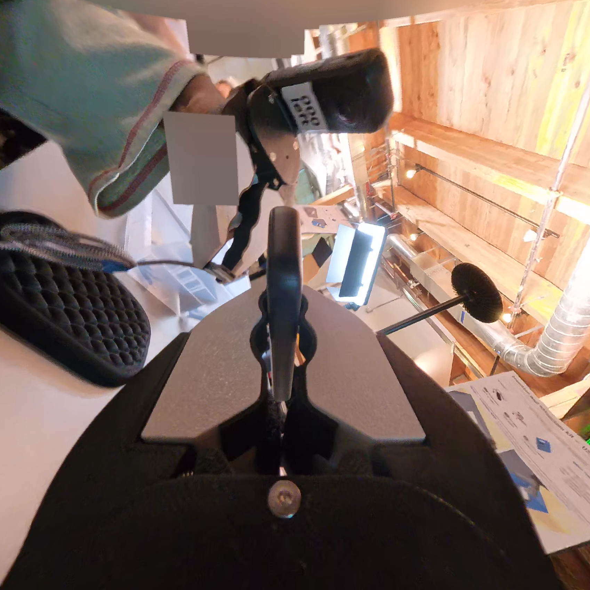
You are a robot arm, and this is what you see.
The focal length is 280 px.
The point at (69, 315) from the point at (420, 216), distance, in millimeters?
Answer:
approximately 5062 mm
Who's farther from the camera here, the point at (467, 322) or the point at (420, 216)?
Answer:
the point at (420, 216)
Can you measure the point at (277, 124) to the point at (458, 117), in millimeters?
Answer:
approximately 4234 mm
The point at (246, 461) vs the point at (69, 315): is the first one nearer the camera?
Answer:
yes
Depth of the point at (277, 124) from the viewer, in millimeters?
Answer:
approximately 221 mm
